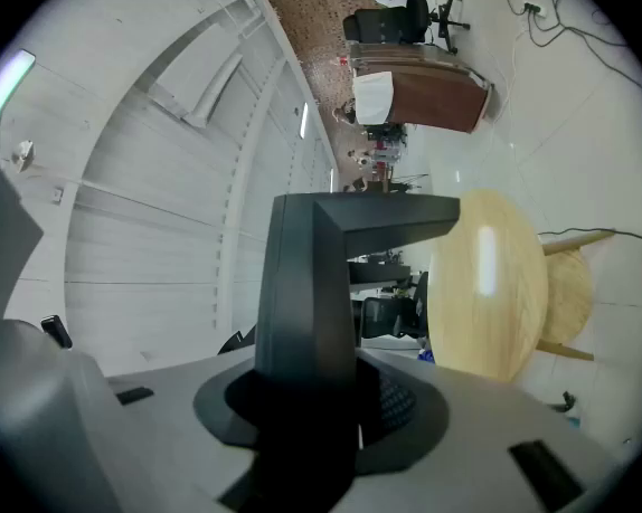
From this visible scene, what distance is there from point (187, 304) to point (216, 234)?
0.899 metres

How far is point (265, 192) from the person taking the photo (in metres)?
2.803

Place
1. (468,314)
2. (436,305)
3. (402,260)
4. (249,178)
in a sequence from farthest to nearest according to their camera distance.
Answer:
1. (402,260)
2. (249,178)
3. (436,305)
4. (468,314)

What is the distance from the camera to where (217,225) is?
189.7cm

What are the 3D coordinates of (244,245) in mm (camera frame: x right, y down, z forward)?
(-1162, -172, 2414)

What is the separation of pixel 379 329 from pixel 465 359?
1.263 m

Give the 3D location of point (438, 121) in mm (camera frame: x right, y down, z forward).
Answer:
(770, -892, 786)

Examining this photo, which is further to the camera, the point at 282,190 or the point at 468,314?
the point at 282,190

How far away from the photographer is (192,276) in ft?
5.212

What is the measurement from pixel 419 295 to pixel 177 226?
2.460 meters

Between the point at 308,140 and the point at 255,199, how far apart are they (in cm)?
276.0

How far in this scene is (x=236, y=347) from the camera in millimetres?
880

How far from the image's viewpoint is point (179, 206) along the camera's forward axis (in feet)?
4.507

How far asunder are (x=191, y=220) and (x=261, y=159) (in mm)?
1677

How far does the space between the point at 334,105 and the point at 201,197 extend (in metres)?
3.898

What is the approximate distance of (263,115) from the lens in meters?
2.121

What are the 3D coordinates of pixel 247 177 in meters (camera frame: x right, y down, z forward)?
(-1.006, -1.095, 2.083)

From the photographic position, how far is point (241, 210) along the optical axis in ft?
6.710

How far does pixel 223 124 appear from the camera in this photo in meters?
1.680

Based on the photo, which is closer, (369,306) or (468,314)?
(468,314)

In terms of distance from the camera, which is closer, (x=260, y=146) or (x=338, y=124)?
(x=260, y=146)

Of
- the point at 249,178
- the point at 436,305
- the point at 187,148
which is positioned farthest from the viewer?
the point at 249,178

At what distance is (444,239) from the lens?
20.55 inches
